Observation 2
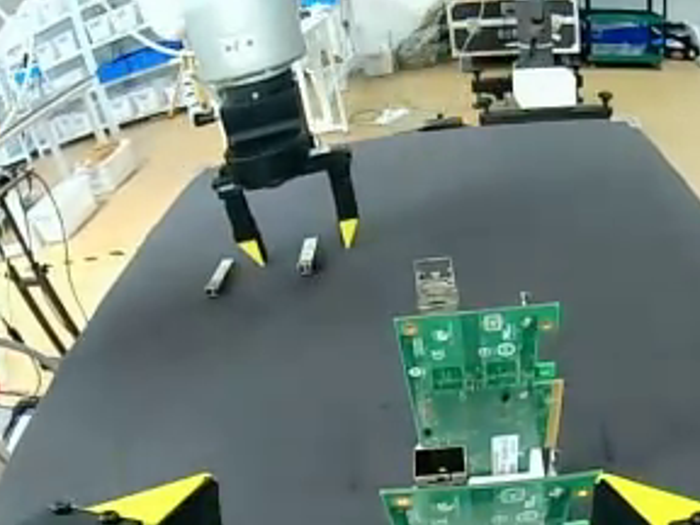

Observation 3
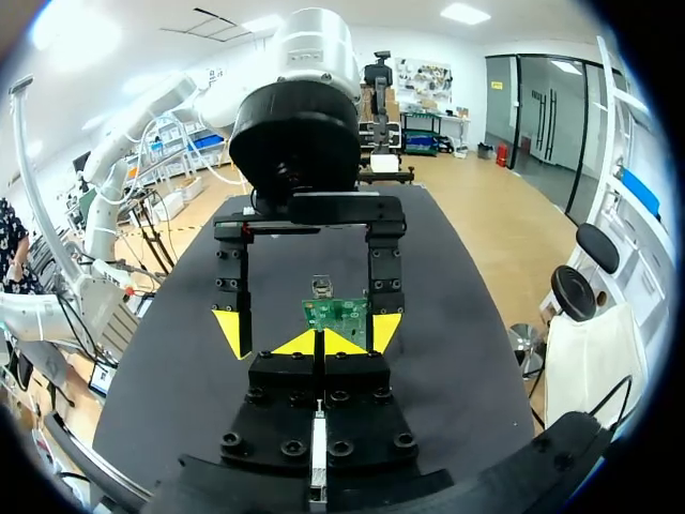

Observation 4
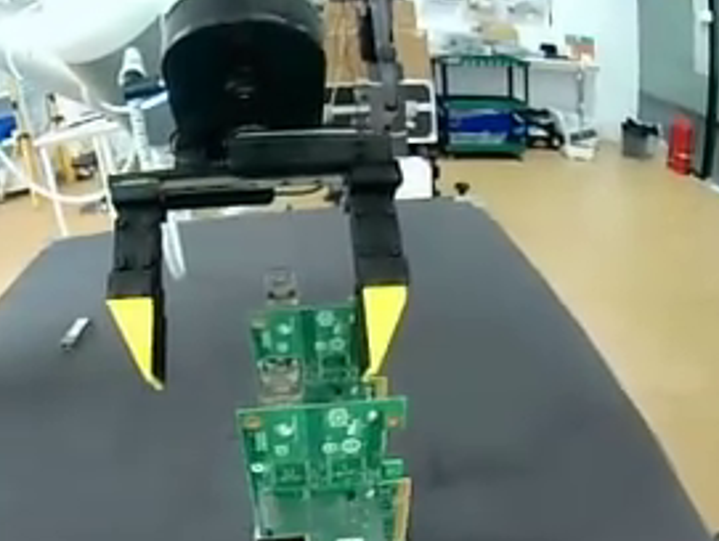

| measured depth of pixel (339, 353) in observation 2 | 400 mm |
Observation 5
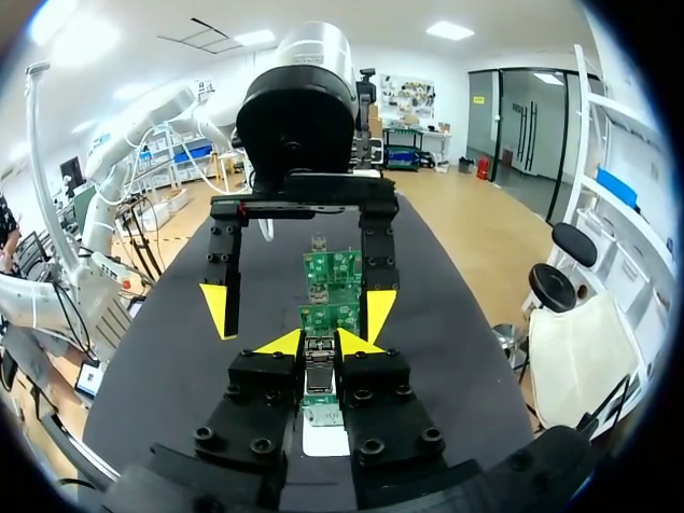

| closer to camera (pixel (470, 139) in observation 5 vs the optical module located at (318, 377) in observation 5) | The optical module located at (318, 377) in observation 5 |
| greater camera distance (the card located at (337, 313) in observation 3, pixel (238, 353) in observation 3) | The card located at (337, 313) in observation 3 |
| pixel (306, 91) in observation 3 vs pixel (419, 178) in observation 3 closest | Pixel (306, 91) in observation 3 |
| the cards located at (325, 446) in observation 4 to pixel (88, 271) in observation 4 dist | 584 mm |
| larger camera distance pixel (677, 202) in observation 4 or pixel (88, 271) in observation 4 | Pixel (677, 202) in observation 4 |
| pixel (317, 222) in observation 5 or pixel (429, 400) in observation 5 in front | Pixel (429, 400) in observation 5 |
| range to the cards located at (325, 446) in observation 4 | 214 mm |
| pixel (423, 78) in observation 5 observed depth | 3138 mm |
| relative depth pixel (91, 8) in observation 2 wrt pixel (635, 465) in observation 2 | 3642 mm |
